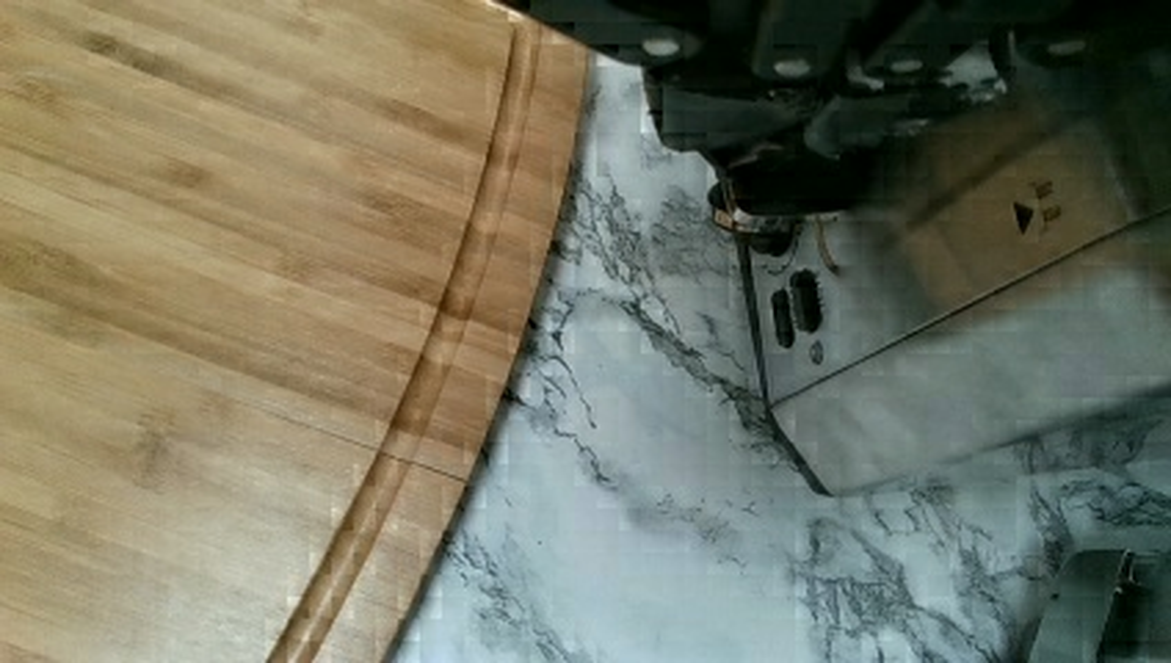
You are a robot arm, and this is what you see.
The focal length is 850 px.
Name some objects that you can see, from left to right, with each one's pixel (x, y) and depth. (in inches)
round wooden cutting board: [269, 272], 9.6 in
black metal object: [780, 302], 9.3 in
black metal object: [807, 310], 8.7 in

